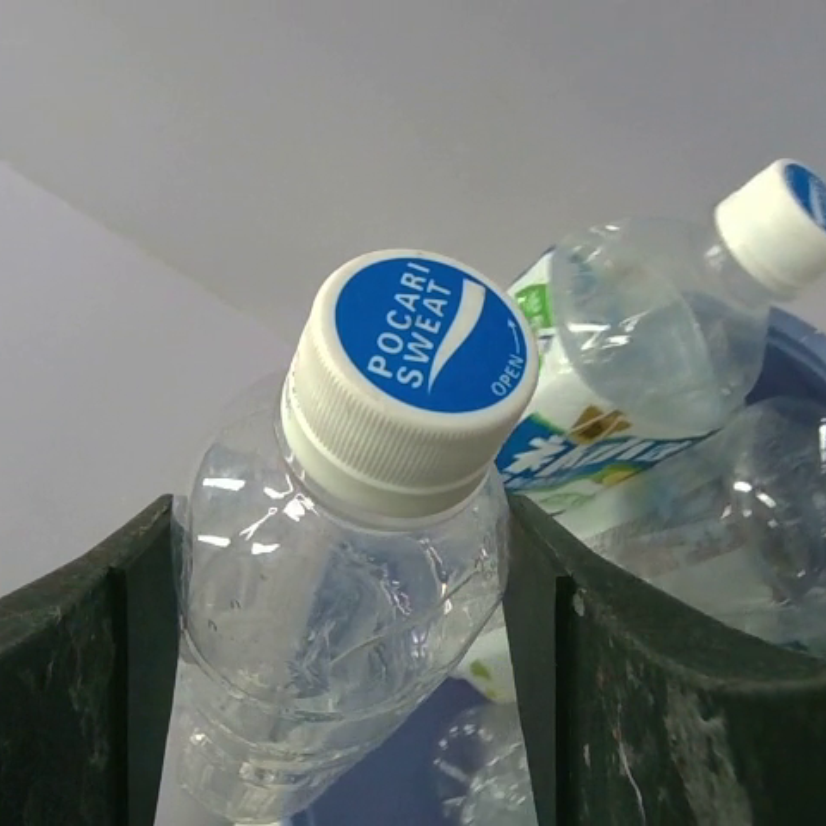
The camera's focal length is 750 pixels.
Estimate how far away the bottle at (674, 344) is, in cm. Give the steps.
Actual size ≈ 6.5 cm
Opposite edges: (606, 226), (721, 424)
Apparent size = √((721 − 606)² + (424 − 226)²) = 229 px
Depth = focal length × actual size ÷ apparent size = 750 × 6.5 ÷ 229 = 21.3 cm
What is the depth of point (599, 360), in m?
0.20
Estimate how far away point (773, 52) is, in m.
0.30
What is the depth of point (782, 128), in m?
0.34
